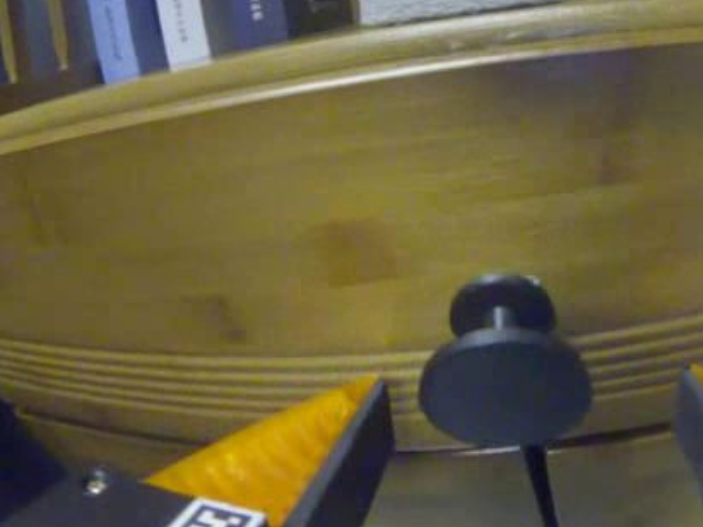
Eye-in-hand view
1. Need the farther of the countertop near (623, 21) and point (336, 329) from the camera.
point (336, 329)
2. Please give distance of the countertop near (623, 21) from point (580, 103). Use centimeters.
about 2.7 cm
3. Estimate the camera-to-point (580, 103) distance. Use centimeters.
about 11.1 cm
